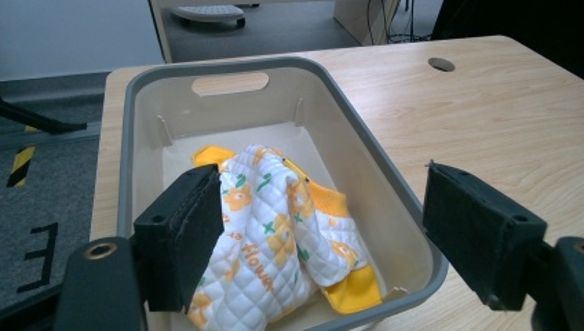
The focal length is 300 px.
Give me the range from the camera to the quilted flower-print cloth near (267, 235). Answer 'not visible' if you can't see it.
around 179 millimeters
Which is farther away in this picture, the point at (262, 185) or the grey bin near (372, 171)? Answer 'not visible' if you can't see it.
the grey bin near (372, 171)
